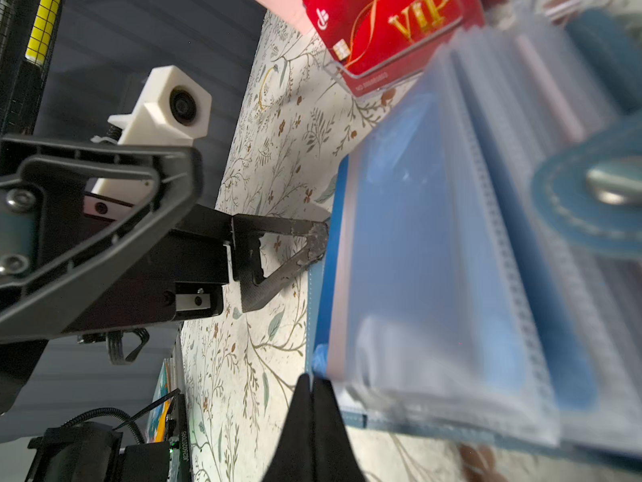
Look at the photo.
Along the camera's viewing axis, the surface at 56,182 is 9.5 cm out.
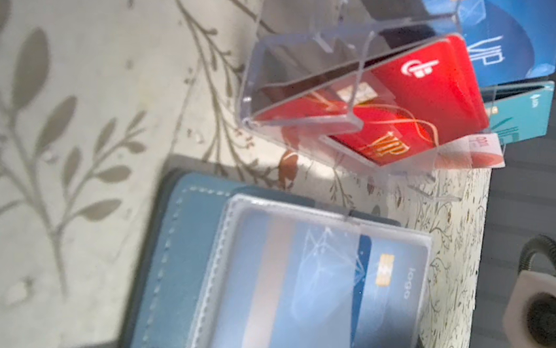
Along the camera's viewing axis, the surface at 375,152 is 16.6 cm out.
